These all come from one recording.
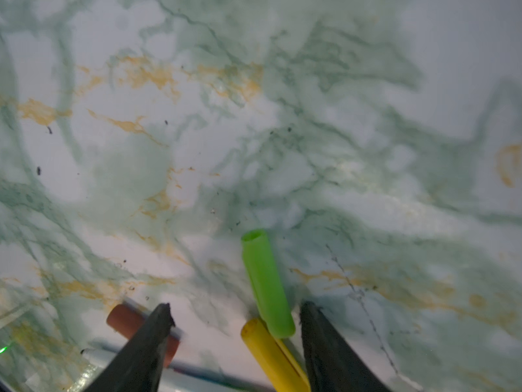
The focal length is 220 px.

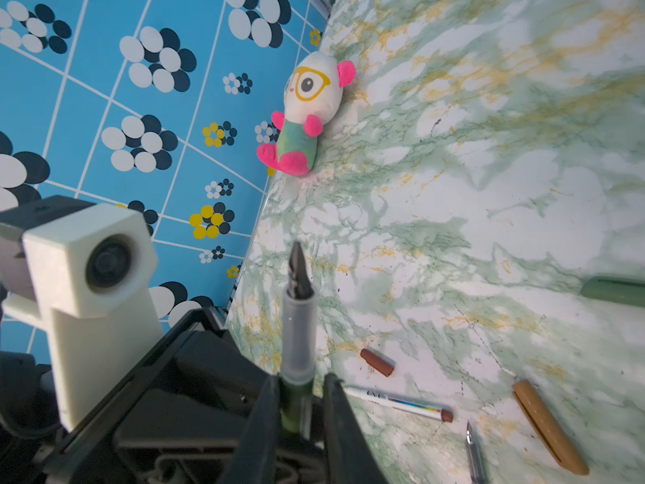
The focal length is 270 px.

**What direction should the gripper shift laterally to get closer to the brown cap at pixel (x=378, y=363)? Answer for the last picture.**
Right.

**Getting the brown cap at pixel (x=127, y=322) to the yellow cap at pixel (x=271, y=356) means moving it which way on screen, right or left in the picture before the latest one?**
Right.

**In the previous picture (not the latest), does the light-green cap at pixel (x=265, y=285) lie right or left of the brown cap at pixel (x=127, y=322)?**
Right.

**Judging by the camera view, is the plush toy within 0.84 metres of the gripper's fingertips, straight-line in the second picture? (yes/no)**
Yes.

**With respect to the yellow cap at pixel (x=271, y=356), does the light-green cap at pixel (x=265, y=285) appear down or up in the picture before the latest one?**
Up.

